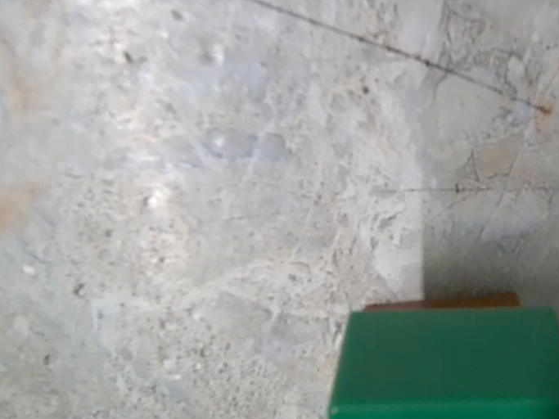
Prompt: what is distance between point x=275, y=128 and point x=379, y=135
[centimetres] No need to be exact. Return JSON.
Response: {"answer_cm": 2}

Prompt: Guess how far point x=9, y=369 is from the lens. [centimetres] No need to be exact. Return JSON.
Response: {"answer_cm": 13}

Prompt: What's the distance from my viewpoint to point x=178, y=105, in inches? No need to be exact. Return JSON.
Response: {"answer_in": 4}

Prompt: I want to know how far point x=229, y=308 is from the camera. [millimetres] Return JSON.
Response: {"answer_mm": 115}

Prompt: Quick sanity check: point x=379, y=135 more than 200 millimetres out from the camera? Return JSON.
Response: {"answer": false}

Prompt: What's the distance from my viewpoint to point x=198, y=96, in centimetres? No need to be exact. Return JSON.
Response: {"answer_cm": 10}

